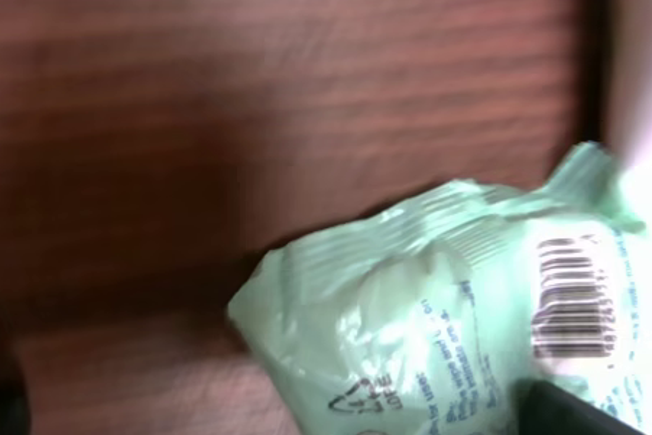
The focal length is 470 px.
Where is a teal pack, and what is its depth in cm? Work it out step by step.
Position in the image: (456, 298)
Opposite edges: (293, 413), (636, 285)
Apparent span = √((636 - 293)² + (413 - 285)²) = 366 px
True span ≈ 7.1 cm
Depth = focal length · true span / apparent span = 470 · 7.1 / 366 = 9.1 cm
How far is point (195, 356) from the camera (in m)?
0.100
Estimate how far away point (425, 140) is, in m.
0.094
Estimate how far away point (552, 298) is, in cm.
8.9
